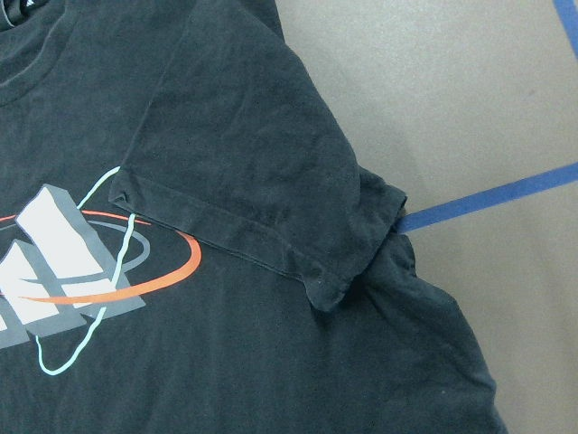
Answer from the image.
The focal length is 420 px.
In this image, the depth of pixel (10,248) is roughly 0.331 m.
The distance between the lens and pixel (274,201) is 0.263 m.
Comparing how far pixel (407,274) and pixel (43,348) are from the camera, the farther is pixel (43,348).
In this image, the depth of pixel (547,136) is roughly 0.243 m.
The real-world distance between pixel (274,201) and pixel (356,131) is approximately 0.070 m.
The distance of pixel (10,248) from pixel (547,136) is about 0.389 m.
